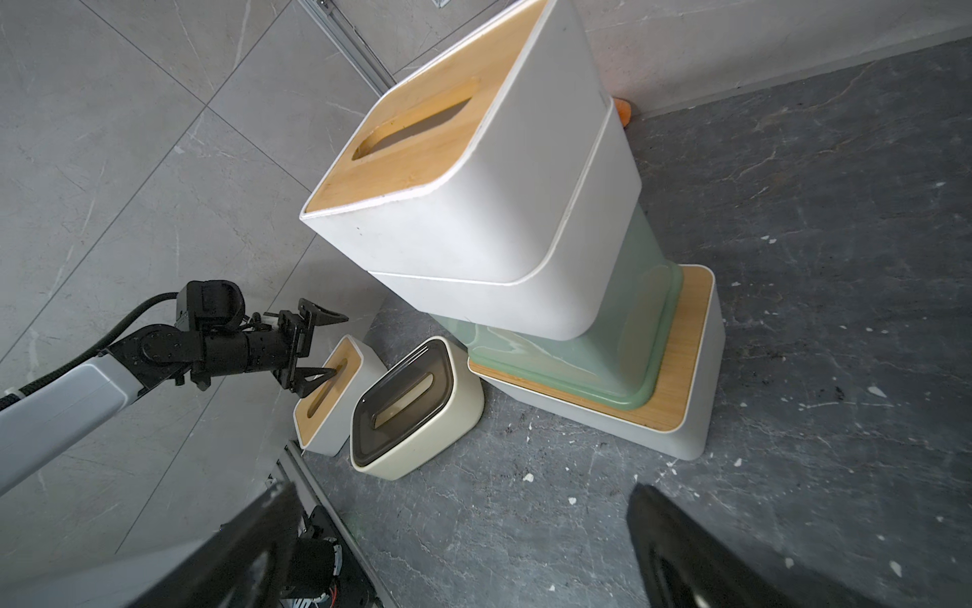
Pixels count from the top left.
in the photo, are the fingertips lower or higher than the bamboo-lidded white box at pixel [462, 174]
lower

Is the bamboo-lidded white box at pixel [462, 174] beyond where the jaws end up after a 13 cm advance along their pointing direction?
no

